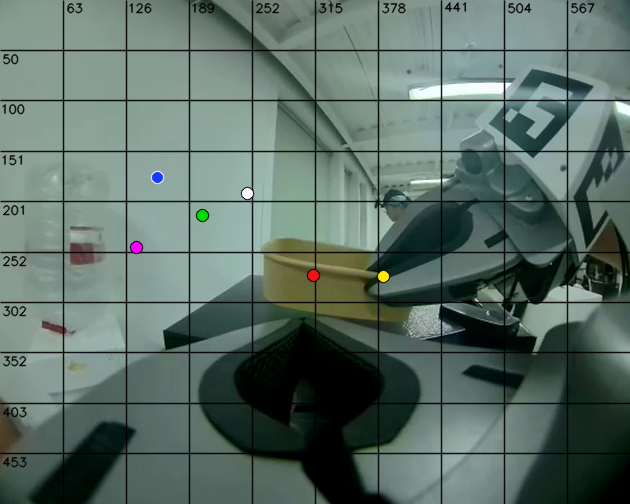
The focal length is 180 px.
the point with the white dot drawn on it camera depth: 107.4cm
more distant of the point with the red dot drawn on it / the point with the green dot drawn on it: the point with the green dot drawn on it
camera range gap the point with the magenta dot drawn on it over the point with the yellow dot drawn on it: 40.5cm
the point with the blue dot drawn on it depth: 57.7cm
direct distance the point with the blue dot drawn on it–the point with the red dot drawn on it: 87.5cm
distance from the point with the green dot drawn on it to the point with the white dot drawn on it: 36.0cm
